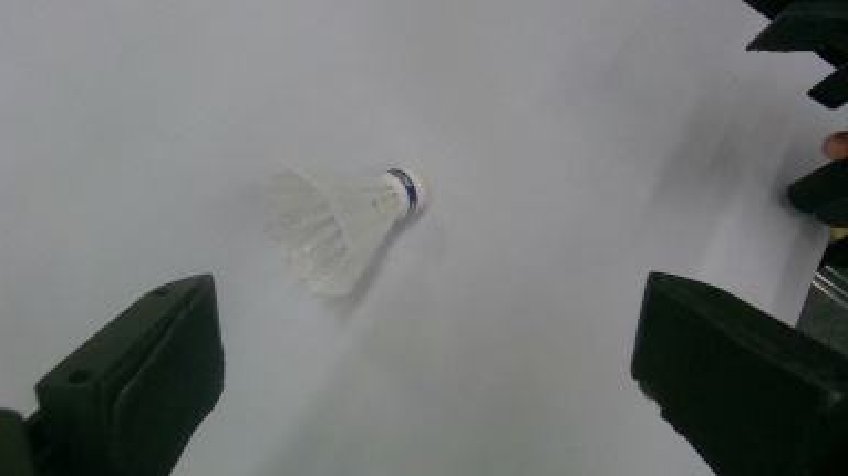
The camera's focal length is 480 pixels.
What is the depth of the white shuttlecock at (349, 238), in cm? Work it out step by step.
True span ≈ 5.5 cm
Opposite edges: (348, 179), (350, 289)
Apparent span = sqrt((350 - 348)^2 + (289 - 179)^2) = 110 px
Distance from the camera = focal length * true span / apparent span = 480 * 5.5 / 110 = 24.0 cm
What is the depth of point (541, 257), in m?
0.276
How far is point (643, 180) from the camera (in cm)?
30.9
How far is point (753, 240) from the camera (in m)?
0.311
